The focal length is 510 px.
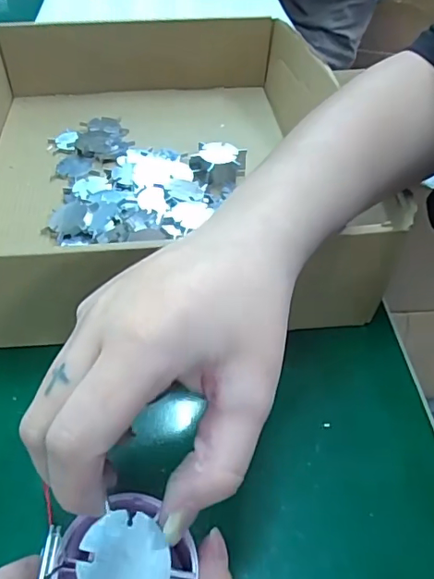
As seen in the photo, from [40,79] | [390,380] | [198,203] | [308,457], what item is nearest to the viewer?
[308,457]

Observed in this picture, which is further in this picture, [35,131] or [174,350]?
[35,131]

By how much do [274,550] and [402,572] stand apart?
0.188 ft

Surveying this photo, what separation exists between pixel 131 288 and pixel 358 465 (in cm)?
16.8

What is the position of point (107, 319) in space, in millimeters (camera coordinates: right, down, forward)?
(-40, 10, 185)

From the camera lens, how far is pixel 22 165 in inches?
17.81

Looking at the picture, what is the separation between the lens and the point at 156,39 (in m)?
0.511

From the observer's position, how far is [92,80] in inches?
21.17

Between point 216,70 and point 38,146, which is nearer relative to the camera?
point 38,146

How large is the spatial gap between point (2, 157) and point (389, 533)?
0.415m

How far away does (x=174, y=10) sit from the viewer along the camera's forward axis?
0.771 metres

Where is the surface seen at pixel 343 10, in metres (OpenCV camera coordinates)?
(0.245, -0.542, 0.970)

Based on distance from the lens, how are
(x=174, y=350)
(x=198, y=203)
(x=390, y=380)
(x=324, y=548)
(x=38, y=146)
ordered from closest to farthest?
(x=174, y=350)
(x=324, y=548)
(x=390, y=380)
(x=198, y=203)
(x=38, y=146)

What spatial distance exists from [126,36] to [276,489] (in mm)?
447

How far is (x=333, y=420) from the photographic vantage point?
0.301 metres

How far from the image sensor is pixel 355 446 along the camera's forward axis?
293 mm

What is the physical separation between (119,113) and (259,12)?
1.366ft

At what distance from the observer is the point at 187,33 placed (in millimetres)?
511

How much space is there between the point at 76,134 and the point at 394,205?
0.987ft

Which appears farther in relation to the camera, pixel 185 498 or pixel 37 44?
pixel 37 44

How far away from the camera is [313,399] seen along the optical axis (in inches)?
12.15

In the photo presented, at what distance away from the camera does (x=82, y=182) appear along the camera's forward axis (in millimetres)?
428

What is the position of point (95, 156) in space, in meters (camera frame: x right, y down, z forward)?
(-0.113, -0.123, 0.459)
